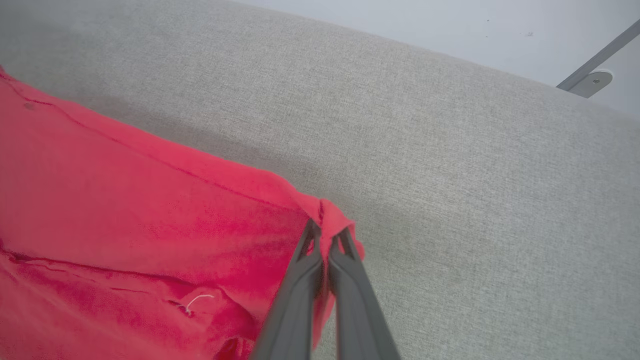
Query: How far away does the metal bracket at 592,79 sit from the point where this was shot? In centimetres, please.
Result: 39.1
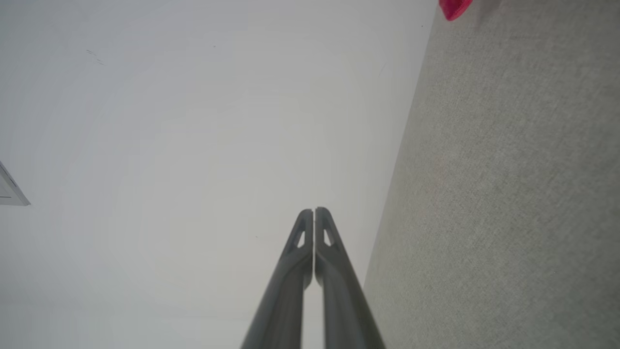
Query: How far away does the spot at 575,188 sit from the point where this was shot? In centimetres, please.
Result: 12.2
